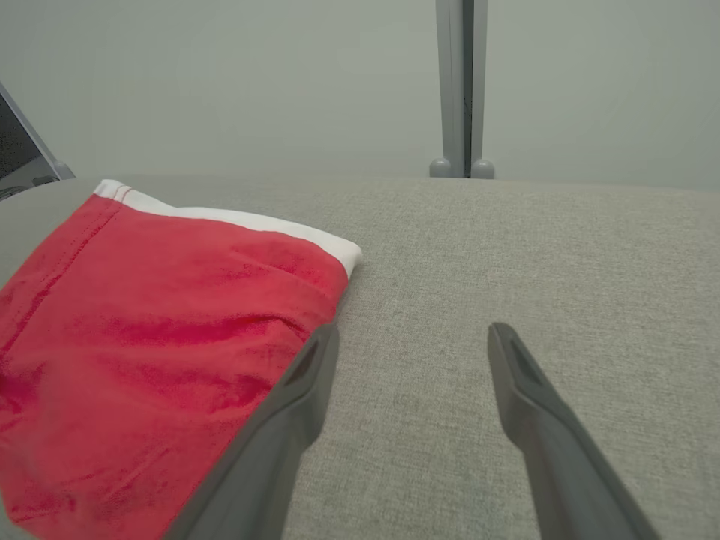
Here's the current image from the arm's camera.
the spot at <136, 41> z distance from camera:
0.732 m
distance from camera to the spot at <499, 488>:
0.125 m
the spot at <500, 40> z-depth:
0.511 m
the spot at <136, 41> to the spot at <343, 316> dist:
0.783 m
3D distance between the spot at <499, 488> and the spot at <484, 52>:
0.575 m
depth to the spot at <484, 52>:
0.530 m
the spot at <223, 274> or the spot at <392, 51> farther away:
the spot at <392, 51>
